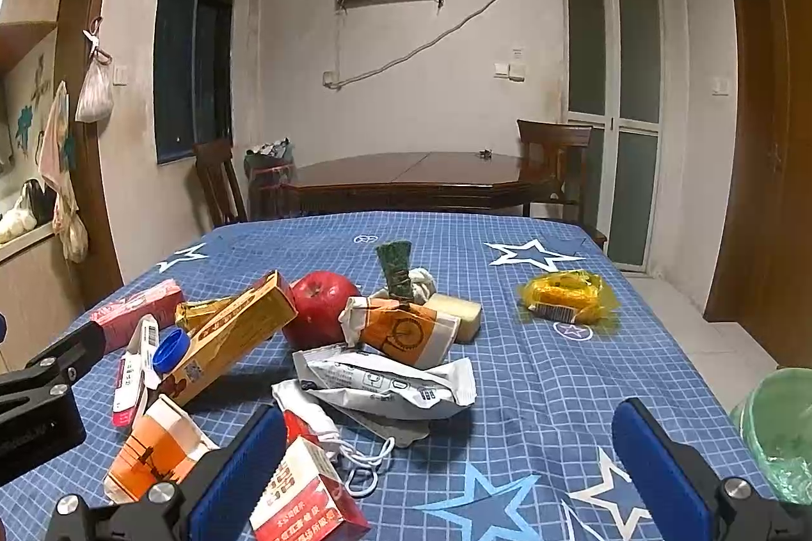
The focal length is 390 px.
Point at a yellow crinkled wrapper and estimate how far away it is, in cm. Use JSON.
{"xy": [577, 296], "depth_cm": 40.0}
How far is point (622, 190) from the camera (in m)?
2.252
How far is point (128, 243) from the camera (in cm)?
120.1
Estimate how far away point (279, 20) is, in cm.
187.9
